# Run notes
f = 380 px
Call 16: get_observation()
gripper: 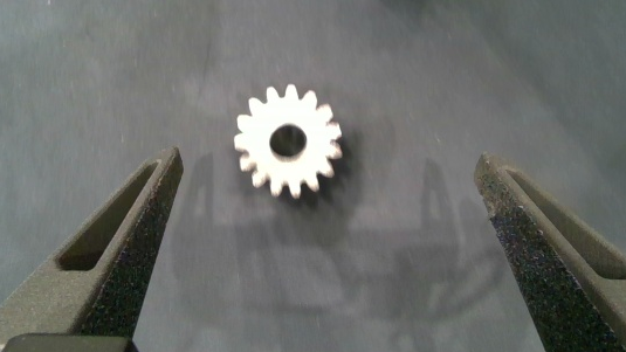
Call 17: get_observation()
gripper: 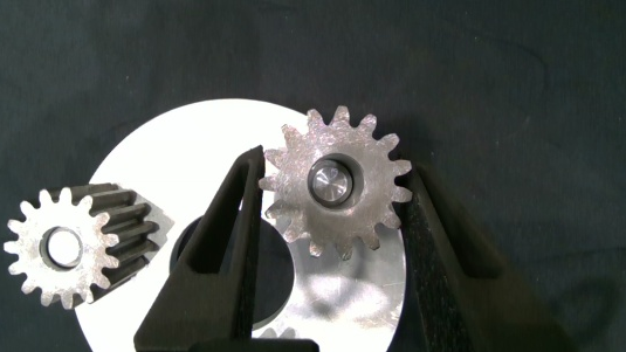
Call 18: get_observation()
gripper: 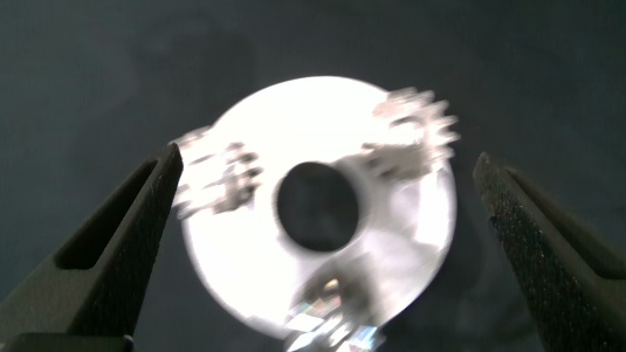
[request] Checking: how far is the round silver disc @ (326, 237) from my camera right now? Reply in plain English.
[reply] That's 0.201 m.
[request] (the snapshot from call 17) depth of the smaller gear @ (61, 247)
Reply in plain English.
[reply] 0.124 m or so.
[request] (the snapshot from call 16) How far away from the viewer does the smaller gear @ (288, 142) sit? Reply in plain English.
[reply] Approximately 0.162 m.
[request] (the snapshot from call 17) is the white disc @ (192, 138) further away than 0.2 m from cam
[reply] No.
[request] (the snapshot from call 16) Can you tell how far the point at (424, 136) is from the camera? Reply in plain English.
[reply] Estimated at 0.181 m.
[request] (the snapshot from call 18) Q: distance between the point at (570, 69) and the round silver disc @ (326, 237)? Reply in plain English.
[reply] Around 0.154 m.
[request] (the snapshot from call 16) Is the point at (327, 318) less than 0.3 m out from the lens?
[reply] Yes.
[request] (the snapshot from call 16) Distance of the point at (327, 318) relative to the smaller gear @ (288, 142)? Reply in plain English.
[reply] About 0.088 m, straight-line.
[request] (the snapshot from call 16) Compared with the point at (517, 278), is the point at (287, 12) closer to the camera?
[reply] No.
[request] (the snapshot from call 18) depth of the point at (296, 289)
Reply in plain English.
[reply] I'd estimate 0.201 m.
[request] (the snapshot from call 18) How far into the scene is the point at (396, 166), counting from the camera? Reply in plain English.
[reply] Looks like 0.194 m.
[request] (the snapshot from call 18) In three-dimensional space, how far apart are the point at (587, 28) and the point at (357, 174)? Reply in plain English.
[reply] ~0.141 m
